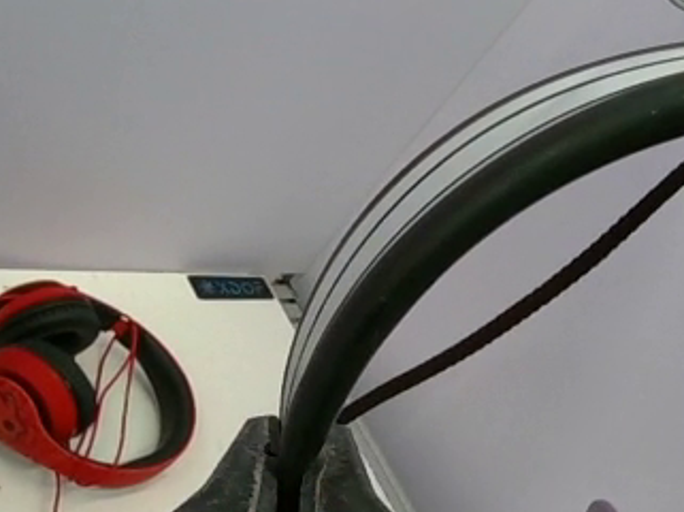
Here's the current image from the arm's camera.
**Quick check: how far is the spot at pixel 371,272 from the spot at pixel 316,67?
A) 34.3 cm
B) 67.9 cm**
B)

**please estimate depth for the spot at pixel 316,67
A) 18.7 cm
B) 76.8 cm
C) 37.9 cm**
B)

**I'd like the distance from the camera to the spot at pixel 337,380.
A) 34.4 cm
B) 11.3 cm
C) 19.7 cm**
B)

